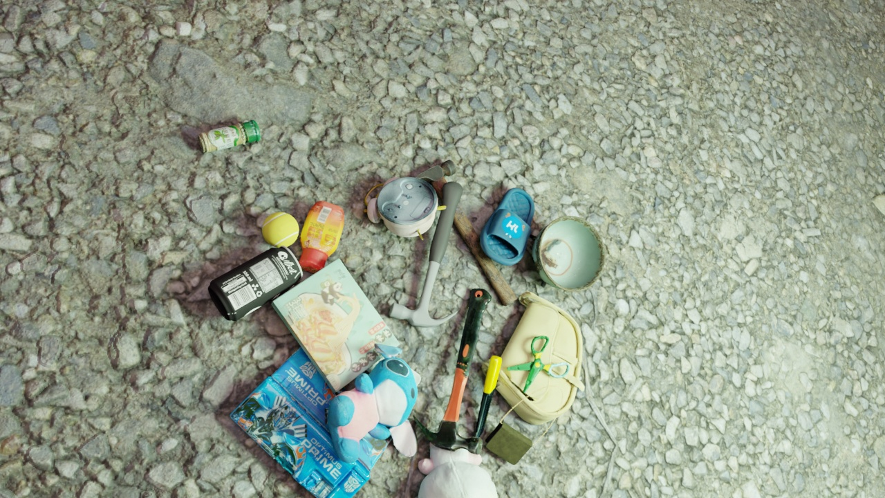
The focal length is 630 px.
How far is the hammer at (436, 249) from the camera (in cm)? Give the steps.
Edges: (458, 182), (402, 319)
Real span across the view ≈ 29.5 cm
Span in the image = √((458 - 402)² + (319 - 182)²) = 148 px
Depth = focal length · real span / span in the image = 630 · 29.5 / 148 = 125.6 cm
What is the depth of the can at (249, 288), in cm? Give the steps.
Edges: (215, 305), (297, 259)
Real span across the view ≈ 16.5 cm
Span in the image = √((297 - 215)² + (305 - 259)²) = 94 px
Depth = focal length · real span / span in the image = 630 · 16.5 / 94 = 110.6 cm
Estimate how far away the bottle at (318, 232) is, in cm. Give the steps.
Edges: (331, 203), (308, 272)
Real span across the view ≈ 13.7 cm
Span in the image = √((331 - 308)² + (272 - 203)²) = 73 px
Depth = focal length · real span / span in the image = 630 · 13.7 / 73 = 118.2 cm
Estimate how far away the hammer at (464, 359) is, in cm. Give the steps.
Edges: (472, 289), (460, 449)
Real span across the view ≈ 30.5 cm
Span in the image = √((472 - 460)² + (449 - 289)²) = 160 px
Depth = focal length · real span / span in the image = 630 · 30.5 / 160 = 120.1 cm
